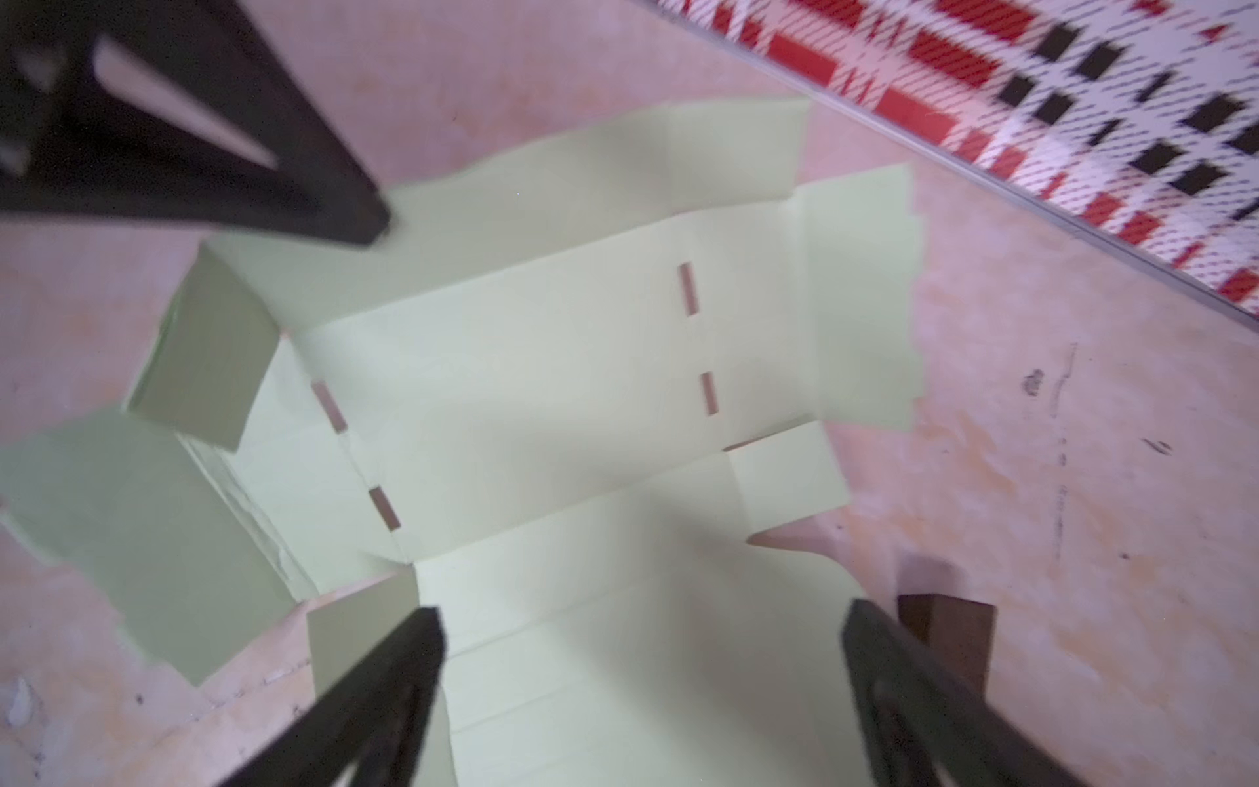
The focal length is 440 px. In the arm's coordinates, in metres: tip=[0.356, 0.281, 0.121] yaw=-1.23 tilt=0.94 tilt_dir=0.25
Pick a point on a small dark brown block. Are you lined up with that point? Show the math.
Small dark brown block: at (951, 624)
Going straight down, the gripper lands at: (602, 629)
Error right in the image ≈ 0.147 m
Error up in the image ≈ 0.000 m
Image right, in the arm's axes = (cos(yaw), sin(yaw)) = (cos(-1.23), sin(-1.23)) = (0.334, -0.942)
Image up, in the arm's axes = (-sin(yaw), cos(yaw)) = (0.942, 0.334)
Move = error right * image right + error up * image up = 0.147 * (0.334, -0.942) + 0.000 * (0.942, 0.334) = (0.049, -0.138) m
Goal = tip + move = (0.356, 0.281) + (0.049, -0.138) = (0.405, 0.143) m
Length of the move = sqrt(0.049^2 + (-0.138)^2) = 0.146 m
Lined up (within 0.02 m)? 0.146 >= 0.02, so no
